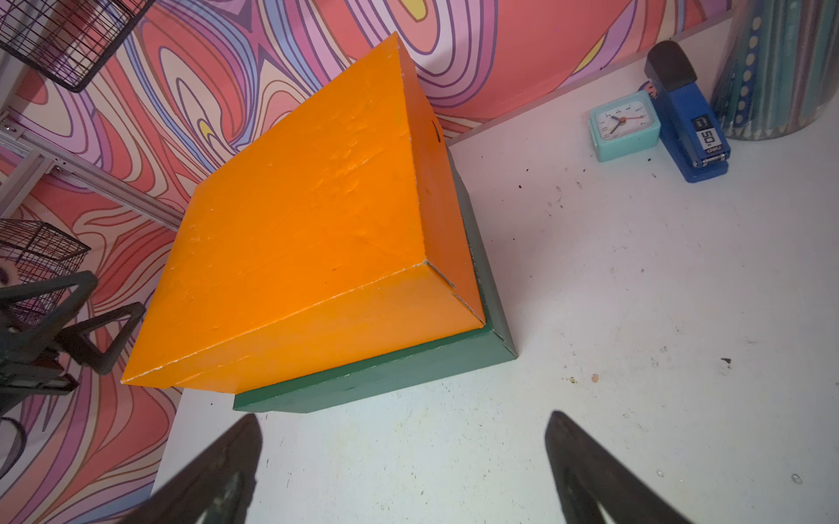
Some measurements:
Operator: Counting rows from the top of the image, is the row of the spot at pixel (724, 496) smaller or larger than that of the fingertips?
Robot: The row number is larger for the spot at pixel (724, 496).
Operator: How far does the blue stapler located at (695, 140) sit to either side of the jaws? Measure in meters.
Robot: That's 0.298 meters to the right.
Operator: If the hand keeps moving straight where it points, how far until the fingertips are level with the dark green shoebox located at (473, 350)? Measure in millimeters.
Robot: Estimated 156 millimeters.
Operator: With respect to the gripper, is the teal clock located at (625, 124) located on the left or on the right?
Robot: From what I can see, right.
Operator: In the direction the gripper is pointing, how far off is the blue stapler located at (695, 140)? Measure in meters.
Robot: Approximately 0.265 meters.
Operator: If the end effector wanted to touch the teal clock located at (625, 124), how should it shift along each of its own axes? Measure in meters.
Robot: It's 0.267 meters to the right, 0.068 meters up and 0.332 meters forward in the gripper's frame.
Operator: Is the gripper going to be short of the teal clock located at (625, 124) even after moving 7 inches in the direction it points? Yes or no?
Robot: Yes
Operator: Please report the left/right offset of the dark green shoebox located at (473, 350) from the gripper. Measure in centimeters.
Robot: 6.4 centimeters to the right, more or less.
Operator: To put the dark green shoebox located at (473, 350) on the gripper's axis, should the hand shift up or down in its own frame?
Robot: Move the gripper down.
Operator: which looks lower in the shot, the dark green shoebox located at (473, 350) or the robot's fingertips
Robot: In the shot, the robot's fingertips appear lower than the dark green shoebox located at (473, 350).
